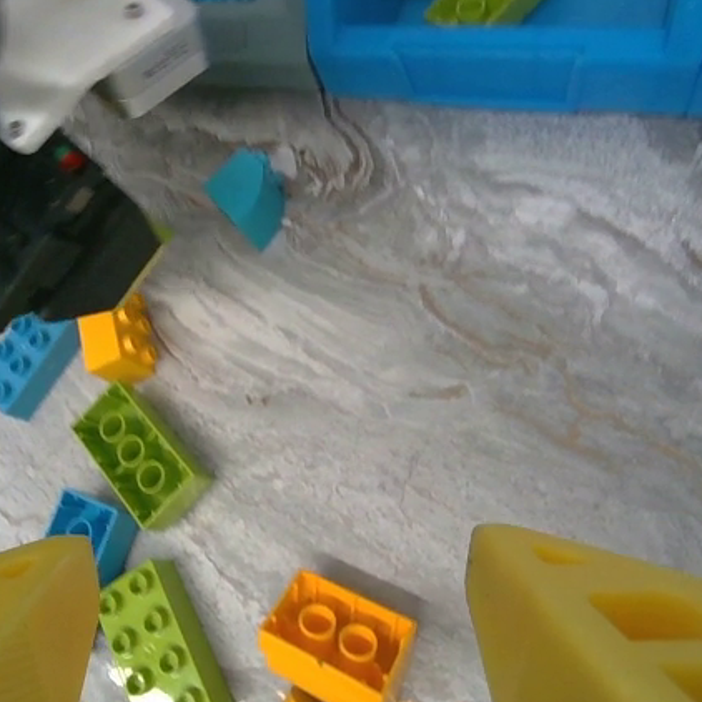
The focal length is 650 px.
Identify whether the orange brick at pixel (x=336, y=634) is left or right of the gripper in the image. right
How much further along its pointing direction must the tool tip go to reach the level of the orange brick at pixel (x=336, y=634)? 92 mm
